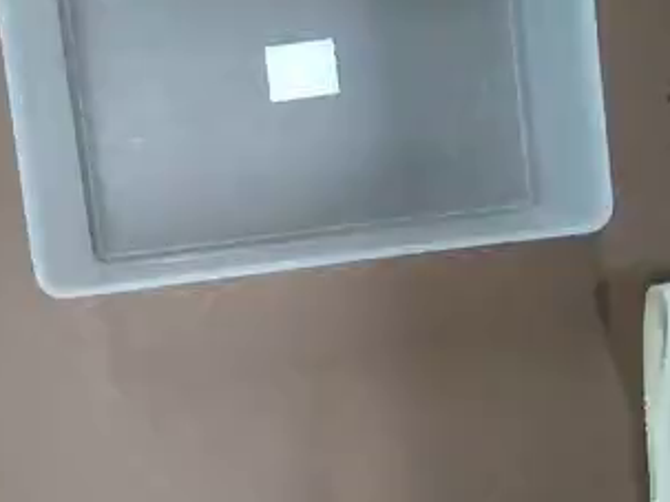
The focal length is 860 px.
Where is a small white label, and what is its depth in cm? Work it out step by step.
Pixel: (301, 67)
Opposite edges: (269, 74), (337, 66)
Span in the image = sqrt((337 - 269)^2 + (74 - 66)^2) = 68 px
True span: about 4.5 cm
Distance from the camera = focal length * true span / span in the image = 860 * 4.5 / 68 = 56.9 cm
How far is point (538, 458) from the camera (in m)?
0.586
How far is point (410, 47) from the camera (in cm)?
56.7
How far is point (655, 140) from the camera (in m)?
0.568
